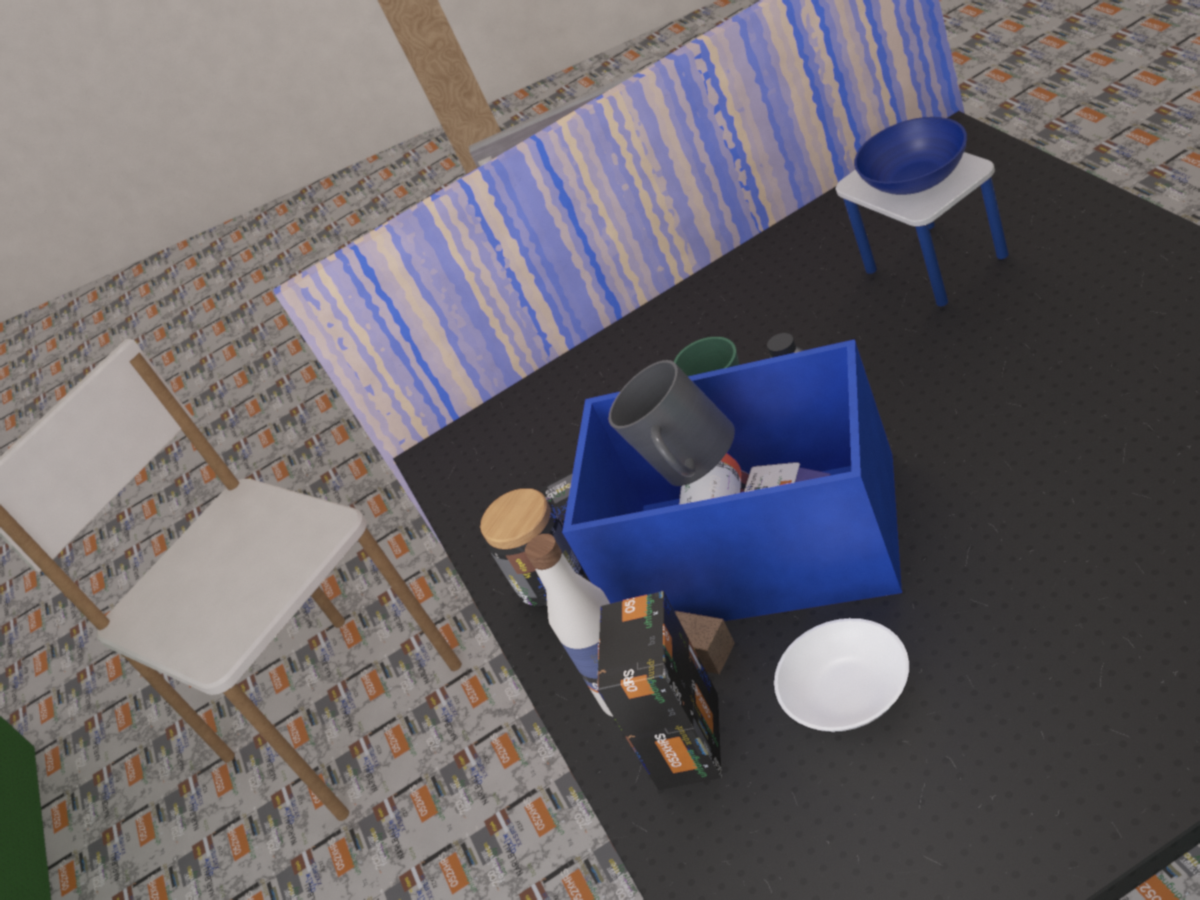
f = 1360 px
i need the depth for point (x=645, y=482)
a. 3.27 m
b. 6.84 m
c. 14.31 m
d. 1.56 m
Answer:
d. 1.56 m
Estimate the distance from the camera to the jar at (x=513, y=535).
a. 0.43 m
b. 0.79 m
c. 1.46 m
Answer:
c. 1.46 m
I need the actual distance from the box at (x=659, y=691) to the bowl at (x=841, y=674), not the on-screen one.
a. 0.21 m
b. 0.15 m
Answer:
a. 0.21 m
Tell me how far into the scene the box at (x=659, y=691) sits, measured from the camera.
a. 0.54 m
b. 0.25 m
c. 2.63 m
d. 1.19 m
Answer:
d. 1.19 m
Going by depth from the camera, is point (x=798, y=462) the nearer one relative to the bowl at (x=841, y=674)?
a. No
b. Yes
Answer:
a. No
